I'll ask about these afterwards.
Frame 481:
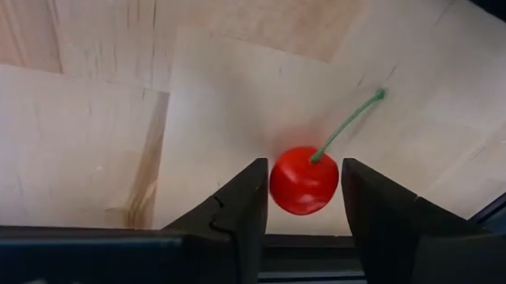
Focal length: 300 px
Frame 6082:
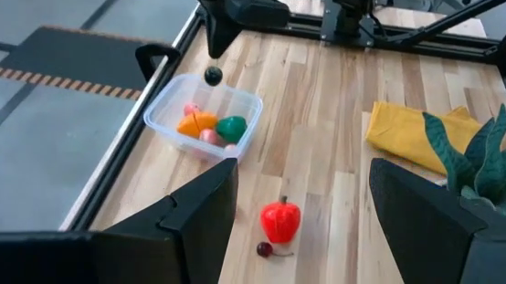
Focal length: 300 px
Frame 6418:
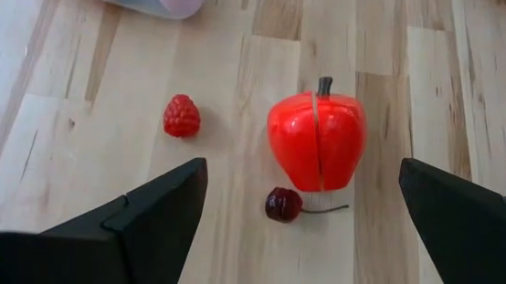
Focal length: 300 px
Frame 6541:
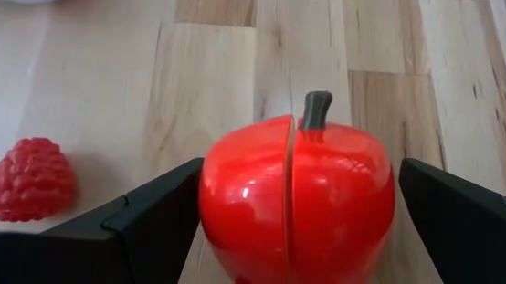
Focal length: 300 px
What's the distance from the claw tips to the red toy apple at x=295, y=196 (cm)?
4.0cm
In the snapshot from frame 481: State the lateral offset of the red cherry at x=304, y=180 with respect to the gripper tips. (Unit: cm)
left: 0.3cm
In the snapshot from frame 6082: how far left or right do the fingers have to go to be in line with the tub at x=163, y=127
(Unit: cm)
left: 20.7cm
